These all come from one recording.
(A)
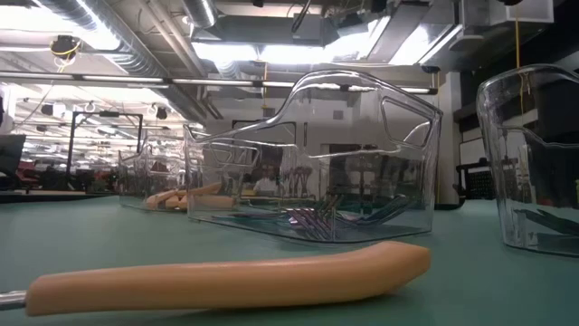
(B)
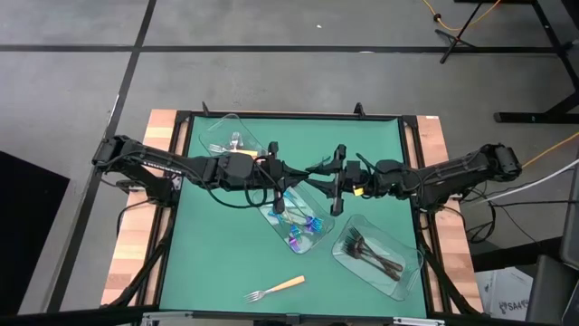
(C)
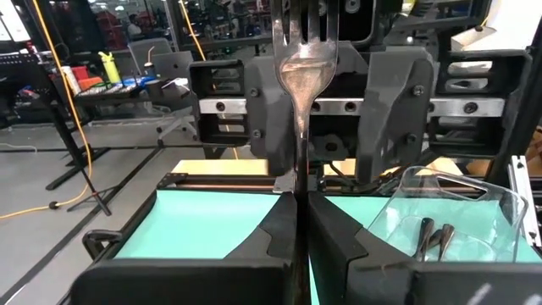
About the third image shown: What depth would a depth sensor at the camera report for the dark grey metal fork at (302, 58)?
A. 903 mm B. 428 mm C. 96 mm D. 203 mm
C.

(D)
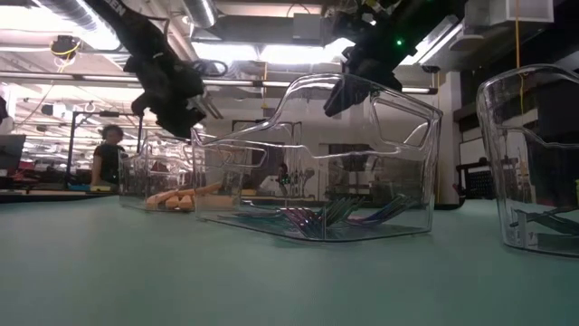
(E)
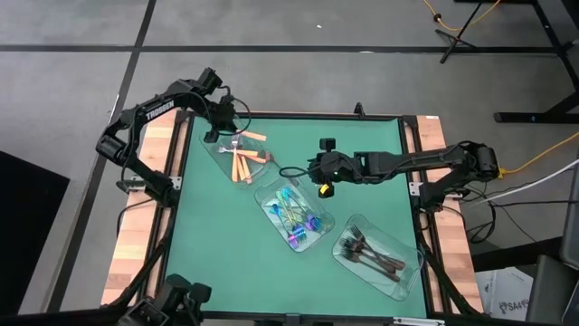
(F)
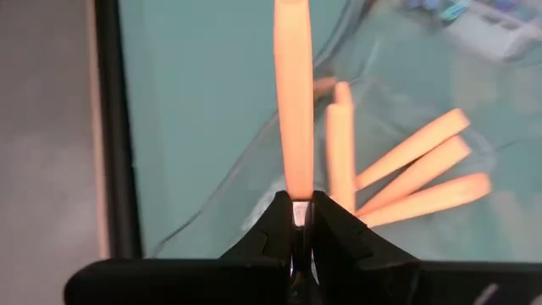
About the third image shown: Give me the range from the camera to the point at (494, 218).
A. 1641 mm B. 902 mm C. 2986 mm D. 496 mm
D.

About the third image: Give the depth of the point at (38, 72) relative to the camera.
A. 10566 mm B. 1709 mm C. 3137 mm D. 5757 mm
B.

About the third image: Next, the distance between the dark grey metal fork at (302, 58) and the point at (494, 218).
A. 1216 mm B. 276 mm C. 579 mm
C.

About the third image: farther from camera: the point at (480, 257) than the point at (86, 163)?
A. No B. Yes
A.

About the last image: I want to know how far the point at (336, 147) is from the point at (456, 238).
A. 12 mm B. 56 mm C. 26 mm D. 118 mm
D.

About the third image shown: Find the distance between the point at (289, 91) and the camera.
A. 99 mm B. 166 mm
A.

